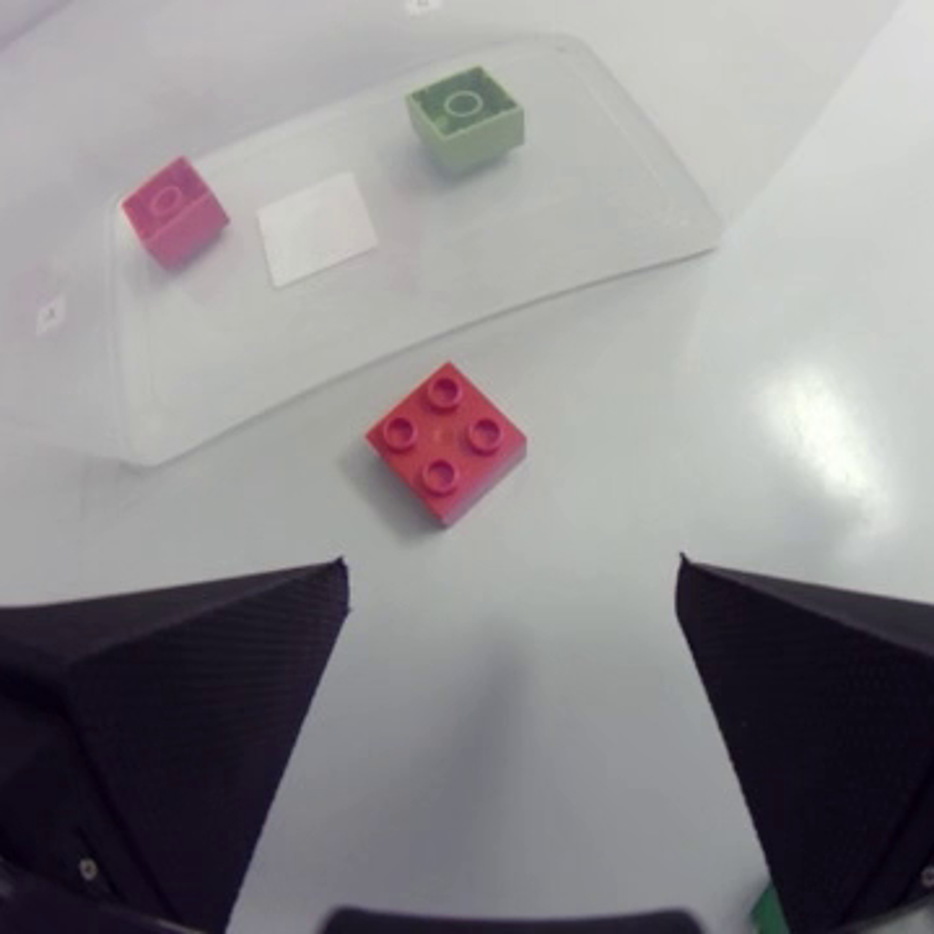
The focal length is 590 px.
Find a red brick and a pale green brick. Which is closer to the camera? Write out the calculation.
Red brick: at (450, 444), depth ≈ 15.6 cm
Pale green brick: at (465, 118), depth ≈ 18.7 cm
Depths: 15.6 < 18.7
Closer: red brick
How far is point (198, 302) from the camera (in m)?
0.19
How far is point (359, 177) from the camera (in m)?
0.21
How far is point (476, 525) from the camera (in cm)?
16.9
